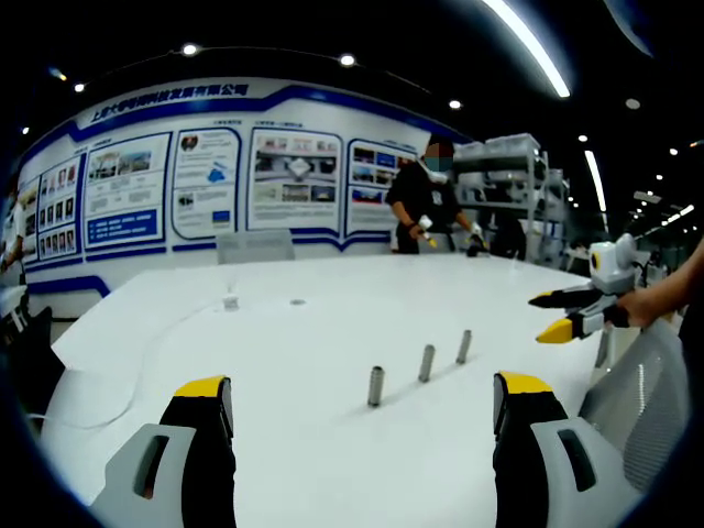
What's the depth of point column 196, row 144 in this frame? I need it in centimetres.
That's 154.9 cm.

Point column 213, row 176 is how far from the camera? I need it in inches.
About 67.9 in from the camera.

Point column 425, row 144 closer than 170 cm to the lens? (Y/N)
N

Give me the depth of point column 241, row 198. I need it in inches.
Close to 75.2 in.

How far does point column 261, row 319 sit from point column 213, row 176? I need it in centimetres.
That's roughly 194.0 cm.

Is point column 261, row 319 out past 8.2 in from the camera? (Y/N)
Y

